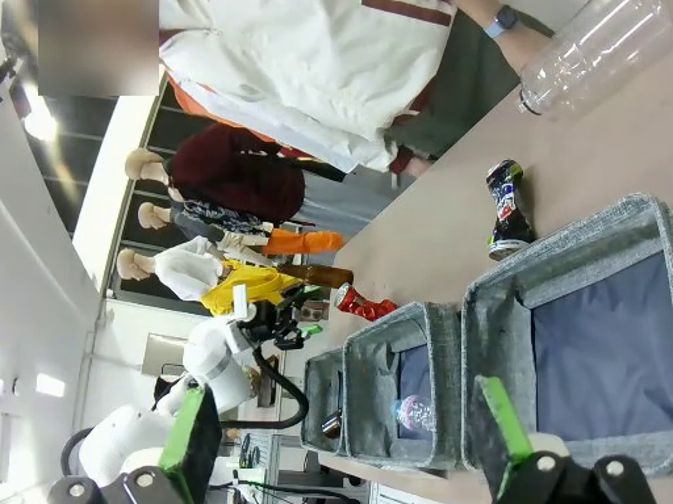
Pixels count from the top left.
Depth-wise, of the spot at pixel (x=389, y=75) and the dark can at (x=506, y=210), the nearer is the dark can at (x=506, y=210).
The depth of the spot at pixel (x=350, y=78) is 77 cm.
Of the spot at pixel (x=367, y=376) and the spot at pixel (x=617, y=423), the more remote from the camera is the spot at pixel (x=367, y=376).
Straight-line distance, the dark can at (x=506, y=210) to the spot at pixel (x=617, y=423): 29 cm.
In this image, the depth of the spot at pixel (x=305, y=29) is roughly 72 cm.
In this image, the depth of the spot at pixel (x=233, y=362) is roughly 99 cm.
